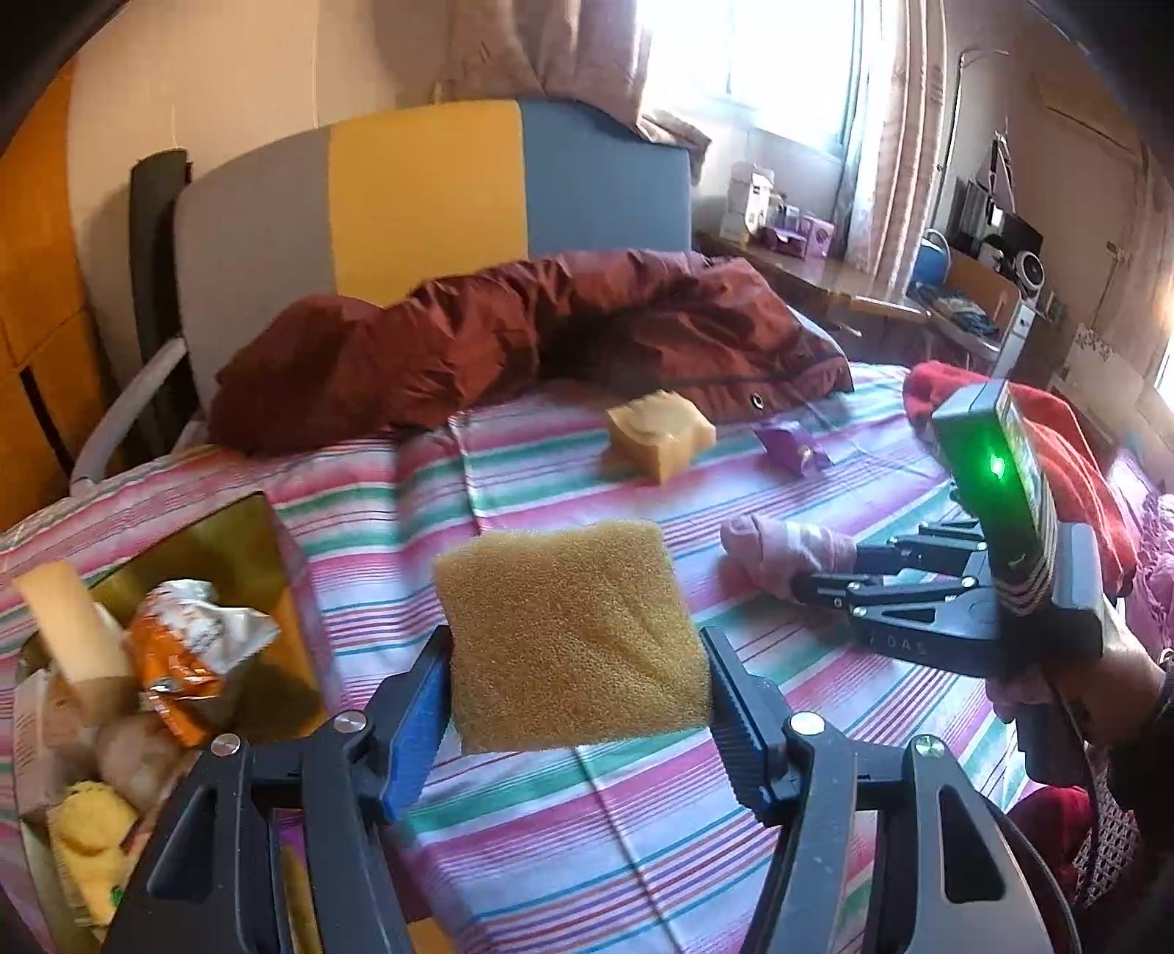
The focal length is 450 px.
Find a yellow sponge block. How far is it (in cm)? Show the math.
Pixel: (573, 635)
Edges: (452, 650), (692, 619)
Size in the image = sqrt((692 - 452)^2 + (650 - 619)^2) = 242 px
Physical size: about 5.8 cm
Depth = focal length * physical size / size in the image = 450 * 5.8 / 242 = 10.8 cm
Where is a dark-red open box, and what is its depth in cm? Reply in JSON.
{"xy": [213, 551], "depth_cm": 22.3}
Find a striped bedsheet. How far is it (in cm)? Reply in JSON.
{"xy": [661, 830], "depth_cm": 16.3}
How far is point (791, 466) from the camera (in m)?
0.351
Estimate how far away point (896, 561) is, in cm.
21.7
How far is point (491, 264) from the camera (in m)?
0.773
